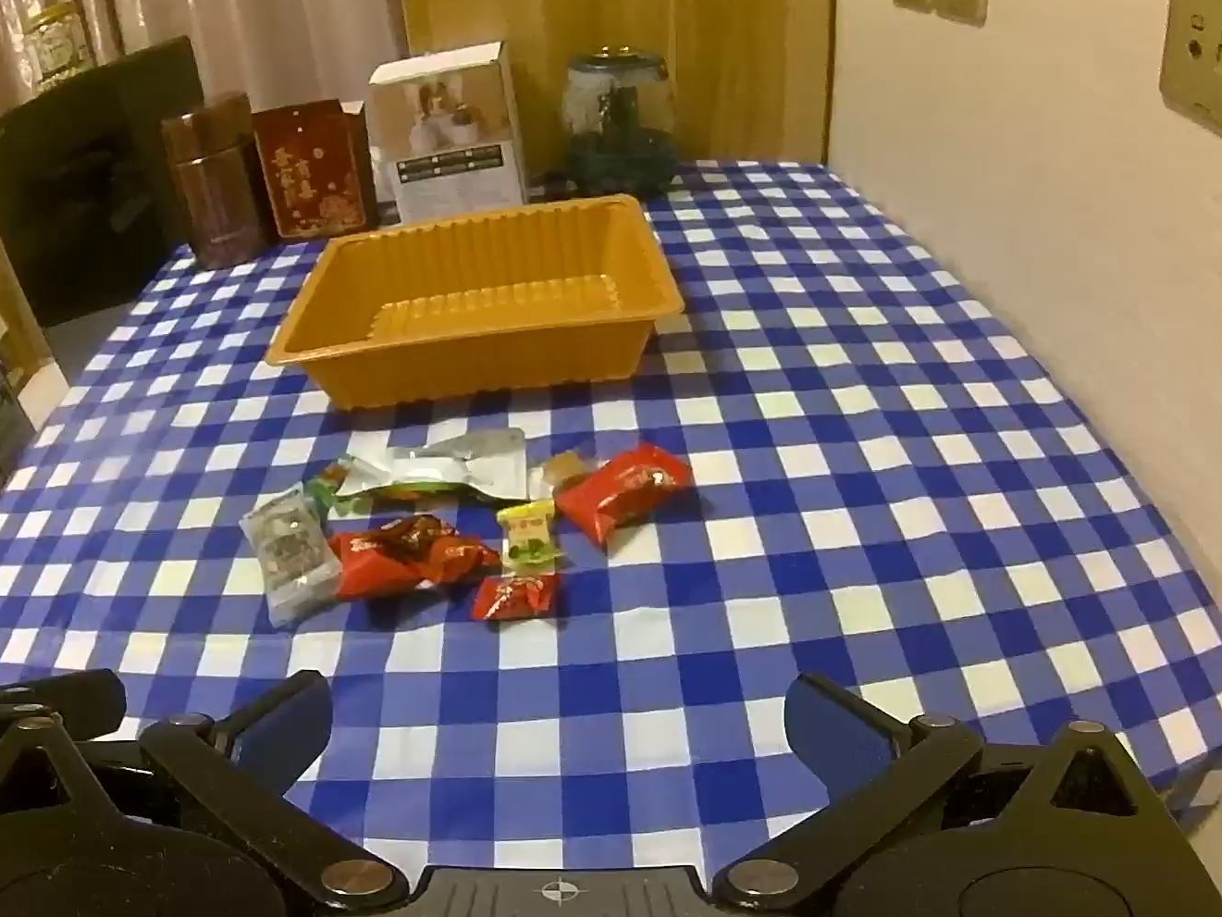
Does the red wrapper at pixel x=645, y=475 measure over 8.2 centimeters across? No
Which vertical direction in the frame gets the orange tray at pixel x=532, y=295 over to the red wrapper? Down
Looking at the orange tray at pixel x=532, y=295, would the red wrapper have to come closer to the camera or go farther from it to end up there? Farther
